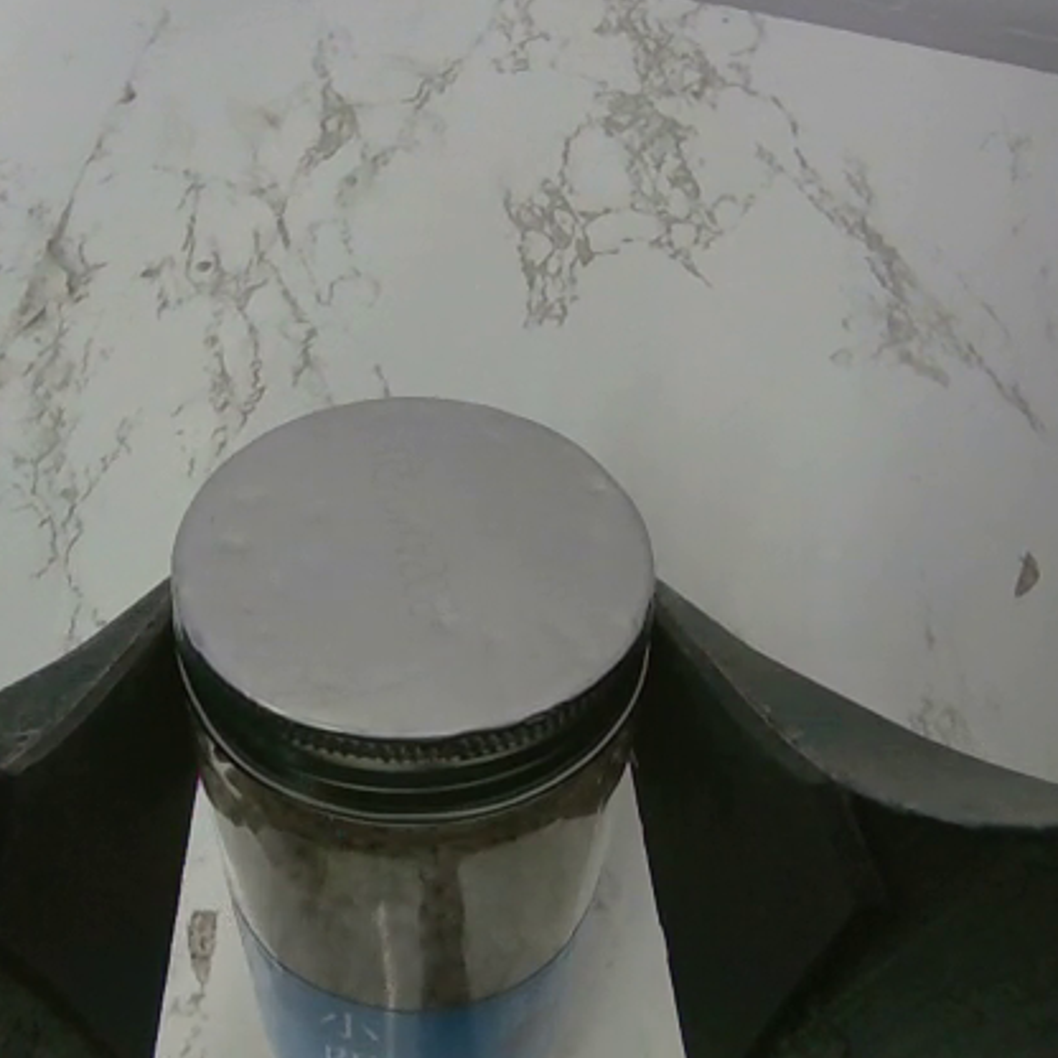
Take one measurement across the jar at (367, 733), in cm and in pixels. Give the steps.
Real span ≈ 5.0 cm
Opposite edges: (197, 733), (629, 733)
Span in pixels = 629 - 197 = 432 px
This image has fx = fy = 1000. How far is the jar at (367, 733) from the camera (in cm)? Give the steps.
Depth = focal length × real span / span in pixels = 1000 × 5.0 / 432 = 11.6 cm
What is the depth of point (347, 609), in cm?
11.4
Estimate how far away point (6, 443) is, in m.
0.278
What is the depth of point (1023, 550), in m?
0.265
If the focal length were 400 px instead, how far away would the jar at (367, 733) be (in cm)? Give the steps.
Depth = focal length × real span / span in pixels = 400 × 5.0 / 432 = 4.6 cm
